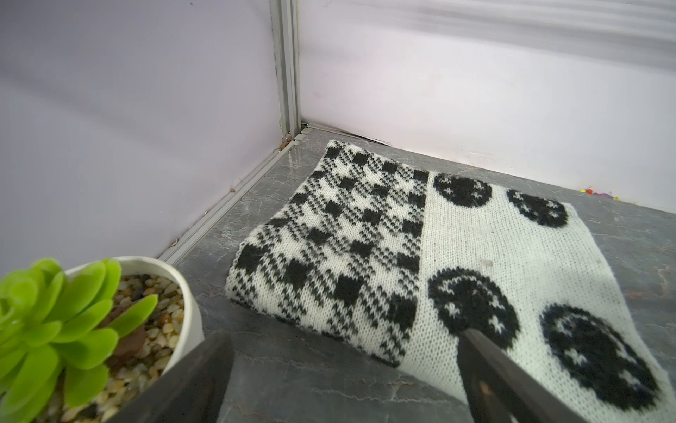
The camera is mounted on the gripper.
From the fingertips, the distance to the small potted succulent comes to 102 mm.
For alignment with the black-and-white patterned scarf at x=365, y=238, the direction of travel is right.
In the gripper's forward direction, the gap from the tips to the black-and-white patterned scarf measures 112 mm.
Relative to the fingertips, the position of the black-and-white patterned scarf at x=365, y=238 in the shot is higher.
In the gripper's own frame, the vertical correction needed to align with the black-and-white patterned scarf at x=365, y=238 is 29 mm down.
